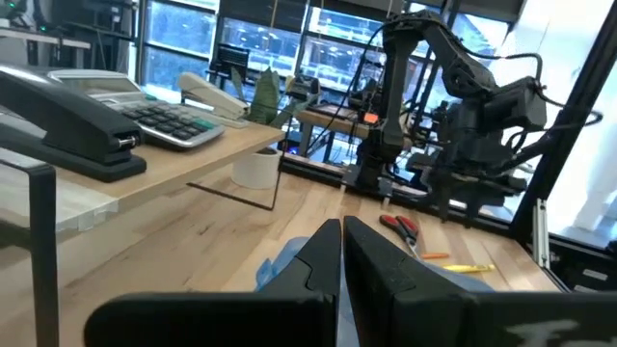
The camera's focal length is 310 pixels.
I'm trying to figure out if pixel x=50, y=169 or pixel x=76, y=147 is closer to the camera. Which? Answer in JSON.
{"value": "pixel x=50, y=169"}
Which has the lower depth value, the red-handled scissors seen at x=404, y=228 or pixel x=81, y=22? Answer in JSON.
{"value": "red-handled scissors seen at x=404, y=228"}
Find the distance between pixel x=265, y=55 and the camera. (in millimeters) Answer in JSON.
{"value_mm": 4225}
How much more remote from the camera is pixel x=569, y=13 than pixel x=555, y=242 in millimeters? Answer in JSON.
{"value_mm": 2694}
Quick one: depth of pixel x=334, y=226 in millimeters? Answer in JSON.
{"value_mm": 96}
